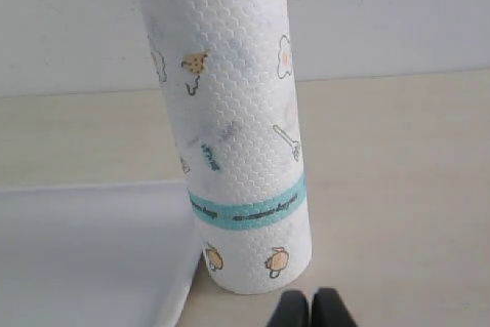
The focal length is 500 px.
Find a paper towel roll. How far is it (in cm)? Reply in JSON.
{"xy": [215, 19], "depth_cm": 25.7}
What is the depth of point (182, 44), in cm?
26.5
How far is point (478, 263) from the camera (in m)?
0.366
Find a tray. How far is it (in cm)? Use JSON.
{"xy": [92, 263], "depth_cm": 40.6}
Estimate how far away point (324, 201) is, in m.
0.449
